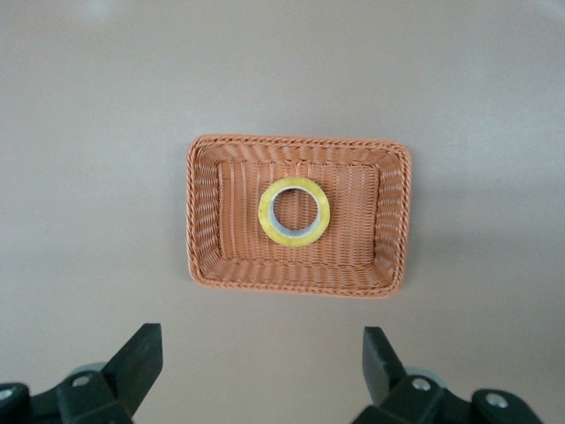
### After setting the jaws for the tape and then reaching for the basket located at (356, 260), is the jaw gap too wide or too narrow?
too narrow

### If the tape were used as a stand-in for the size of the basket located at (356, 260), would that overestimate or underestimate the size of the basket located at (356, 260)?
underestimate

